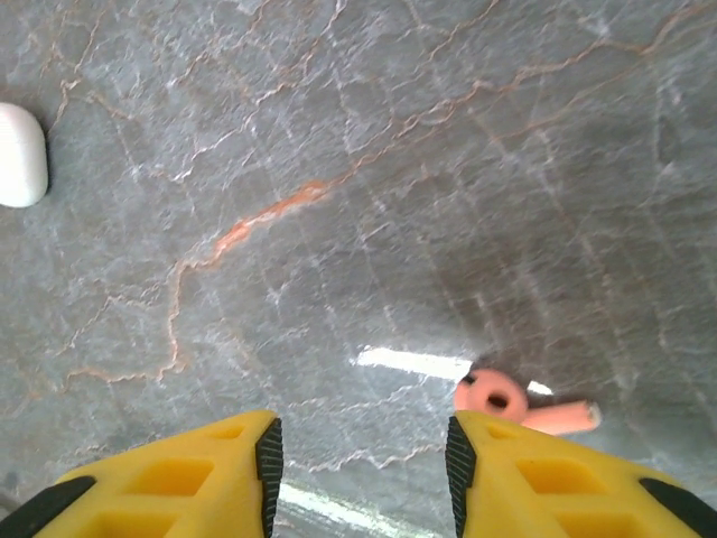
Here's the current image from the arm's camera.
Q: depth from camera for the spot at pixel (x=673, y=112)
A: 84 millimetres
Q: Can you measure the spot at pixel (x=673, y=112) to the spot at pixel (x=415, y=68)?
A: 56 millimetres
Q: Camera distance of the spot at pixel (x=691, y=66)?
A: 82 millimetres
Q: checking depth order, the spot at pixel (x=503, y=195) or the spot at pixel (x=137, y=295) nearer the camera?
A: the spot at pixel (x=503, y=195)
